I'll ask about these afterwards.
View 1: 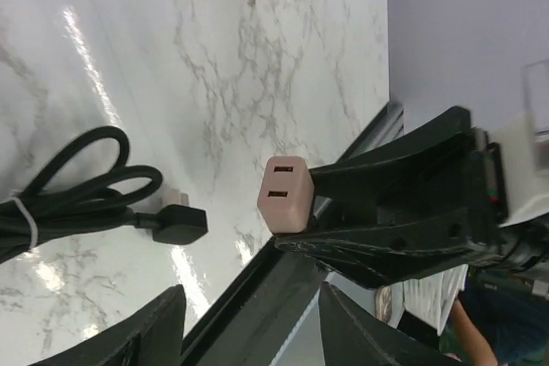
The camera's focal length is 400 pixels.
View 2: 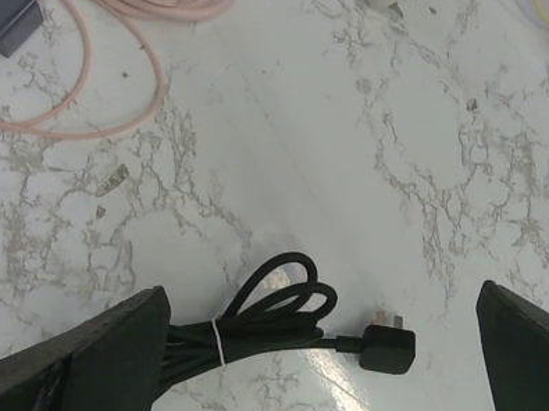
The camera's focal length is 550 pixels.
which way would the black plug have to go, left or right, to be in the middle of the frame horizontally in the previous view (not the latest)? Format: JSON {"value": "right"}
